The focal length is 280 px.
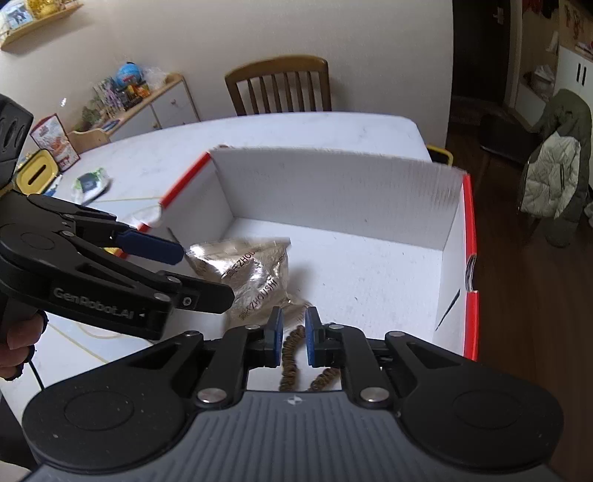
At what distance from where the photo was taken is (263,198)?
32.9 cm

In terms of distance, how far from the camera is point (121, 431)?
38mm

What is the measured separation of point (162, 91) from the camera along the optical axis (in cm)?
103.4

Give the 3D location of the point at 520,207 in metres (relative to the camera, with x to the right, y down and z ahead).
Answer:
(0.989, -0.177, 0.905)

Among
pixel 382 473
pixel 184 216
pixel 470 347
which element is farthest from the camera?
pixel 184 216

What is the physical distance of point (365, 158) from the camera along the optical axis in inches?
9.46

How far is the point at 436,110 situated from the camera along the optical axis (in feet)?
3.463

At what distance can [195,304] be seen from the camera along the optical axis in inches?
5.63

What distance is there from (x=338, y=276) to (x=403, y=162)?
133 millimetres

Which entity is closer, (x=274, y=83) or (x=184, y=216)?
(x=184, y=216)

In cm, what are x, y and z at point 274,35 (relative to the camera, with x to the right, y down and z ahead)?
(-8.3, -92.1, 94.4)

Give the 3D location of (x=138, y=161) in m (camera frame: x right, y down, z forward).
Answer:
(-0.394, -0.220, 0.600)

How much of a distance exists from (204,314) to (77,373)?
21.1cm

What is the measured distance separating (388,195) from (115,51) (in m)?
1.620

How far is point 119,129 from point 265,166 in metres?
0.916

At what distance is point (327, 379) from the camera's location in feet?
0.714

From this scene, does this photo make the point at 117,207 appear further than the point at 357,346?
Yes

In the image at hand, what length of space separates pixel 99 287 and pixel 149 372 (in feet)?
0.145

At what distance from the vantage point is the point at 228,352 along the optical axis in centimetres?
7.7

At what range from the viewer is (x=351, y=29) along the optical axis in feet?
2.836

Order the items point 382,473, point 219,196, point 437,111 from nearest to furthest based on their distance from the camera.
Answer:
1. point 382,473
2. point 219,196
3. point 437,111

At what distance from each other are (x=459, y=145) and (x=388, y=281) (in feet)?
6.452

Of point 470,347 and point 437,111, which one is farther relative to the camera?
point 437,111
